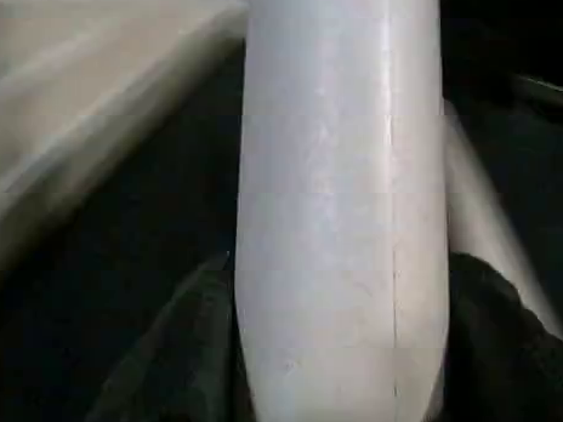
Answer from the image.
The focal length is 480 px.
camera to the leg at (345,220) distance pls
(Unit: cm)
That's 7.7 centimetres.

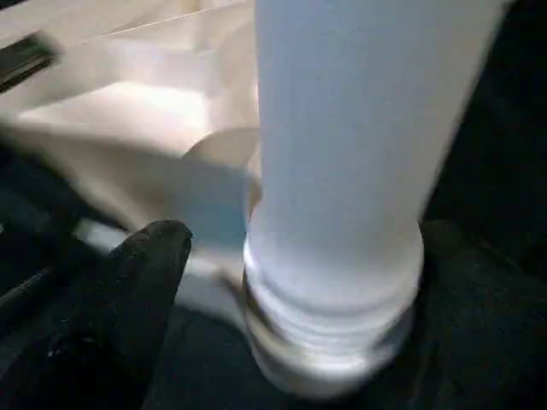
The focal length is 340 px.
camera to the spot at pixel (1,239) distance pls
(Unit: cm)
That's 18.4 centimetres.

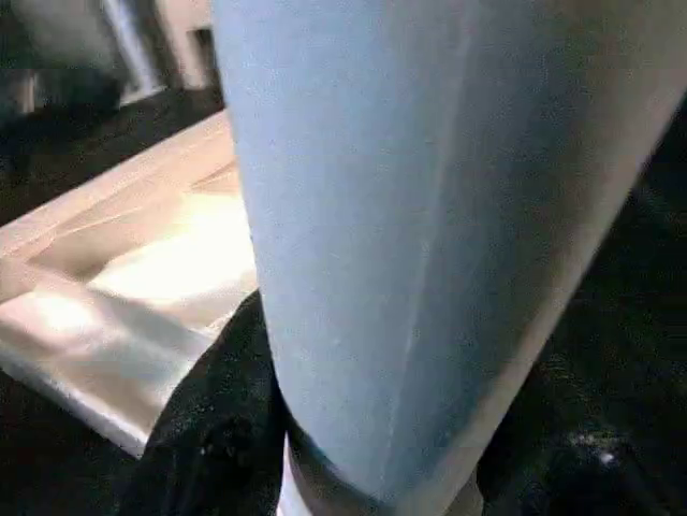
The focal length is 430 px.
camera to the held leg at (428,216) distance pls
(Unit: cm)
That's 4.3 centimetres.

